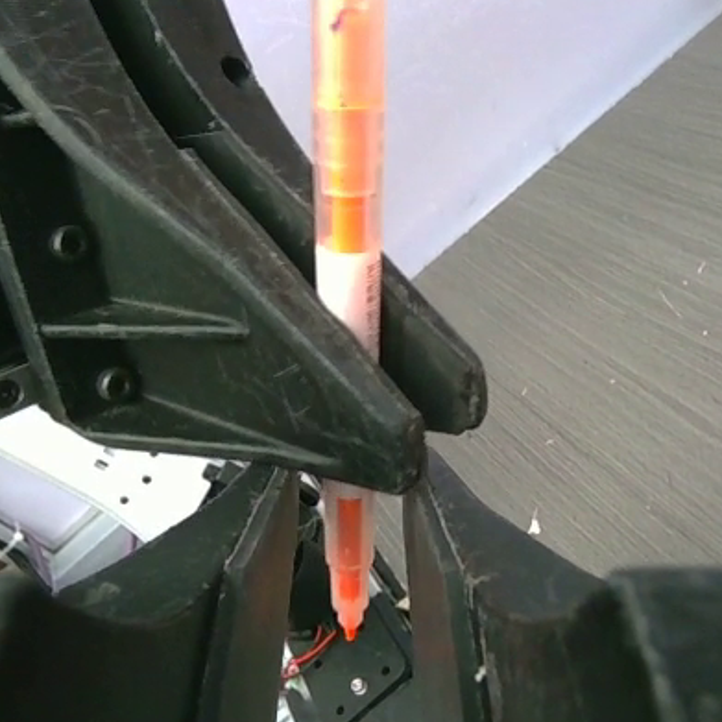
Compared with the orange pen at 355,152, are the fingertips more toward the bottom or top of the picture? bottom
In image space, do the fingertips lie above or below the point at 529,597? above
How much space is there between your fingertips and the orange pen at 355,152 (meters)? 0.068
